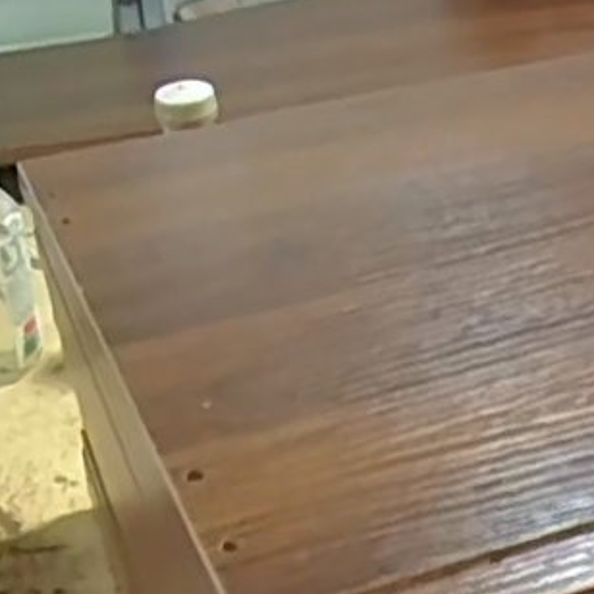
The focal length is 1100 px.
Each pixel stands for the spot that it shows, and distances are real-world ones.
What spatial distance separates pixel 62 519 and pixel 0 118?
53.4cm

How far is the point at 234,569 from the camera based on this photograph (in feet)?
0.94

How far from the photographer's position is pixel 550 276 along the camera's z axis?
41.4cm

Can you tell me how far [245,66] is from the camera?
1.12m

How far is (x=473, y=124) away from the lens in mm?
534

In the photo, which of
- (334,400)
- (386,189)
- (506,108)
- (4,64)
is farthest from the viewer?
(4,64)

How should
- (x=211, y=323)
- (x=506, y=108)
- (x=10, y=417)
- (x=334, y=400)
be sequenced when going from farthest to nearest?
(x=10, y=417) → (x=506, y=108) → (x=211, y=323) → (x=334, y=400)

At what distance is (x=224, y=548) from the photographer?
11.53 inches

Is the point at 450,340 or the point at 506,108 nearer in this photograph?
the point at 450,340

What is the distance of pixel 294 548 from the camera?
292mm

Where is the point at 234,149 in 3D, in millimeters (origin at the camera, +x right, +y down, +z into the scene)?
(-30, -70, 522)

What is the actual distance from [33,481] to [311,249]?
13.35 inches

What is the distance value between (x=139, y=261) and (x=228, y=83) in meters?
0.66

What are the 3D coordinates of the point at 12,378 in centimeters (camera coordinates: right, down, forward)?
(-20.6, 6.0, 79.2)

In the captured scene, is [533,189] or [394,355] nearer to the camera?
[394,355]

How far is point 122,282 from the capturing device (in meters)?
0.42

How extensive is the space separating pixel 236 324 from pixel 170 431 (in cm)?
6.1

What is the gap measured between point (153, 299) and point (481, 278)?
12.2cm

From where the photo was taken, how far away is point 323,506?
30.6cm

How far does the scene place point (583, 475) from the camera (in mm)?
316

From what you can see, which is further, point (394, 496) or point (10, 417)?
point (10, 417)

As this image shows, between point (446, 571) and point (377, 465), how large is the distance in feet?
0.14

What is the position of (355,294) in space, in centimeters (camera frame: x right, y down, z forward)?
(2.1, -0.1, 40.3)
